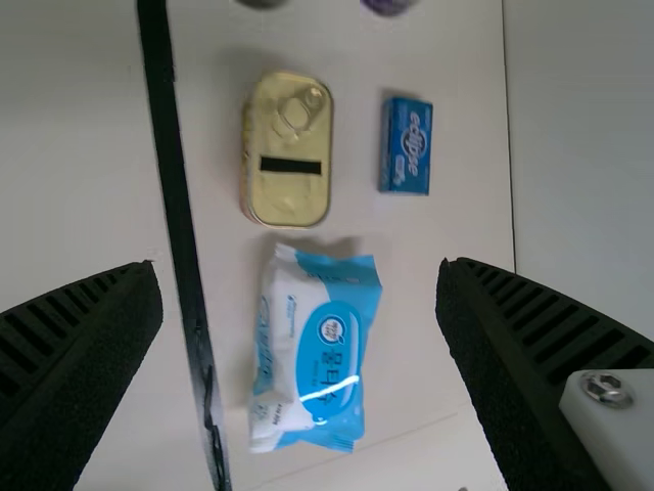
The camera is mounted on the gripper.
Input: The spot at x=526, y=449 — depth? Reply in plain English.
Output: The camera is separated from the spot at x=526, y=449 by 6.5 cm.
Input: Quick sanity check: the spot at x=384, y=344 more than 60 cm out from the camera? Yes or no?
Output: no
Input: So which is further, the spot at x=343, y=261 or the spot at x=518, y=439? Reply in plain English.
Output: When the spot at x=343, y=261 and the spot at x=518, y=439 are compared by camera distance, the farther is the spot at x=343, y=261.
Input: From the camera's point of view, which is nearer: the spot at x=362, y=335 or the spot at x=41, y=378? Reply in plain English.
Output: For the spot at x=362, y=335 versus the spot at x=41, y=378, closer to the camera is the spot at x=41, y=378.
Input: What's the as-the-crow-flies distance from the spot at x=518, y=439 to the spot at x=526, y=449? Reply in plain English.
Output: The Euclidean distance from the spot at x=518, y=439 to the spot at x=526, y=449 measures 0.3 cm.
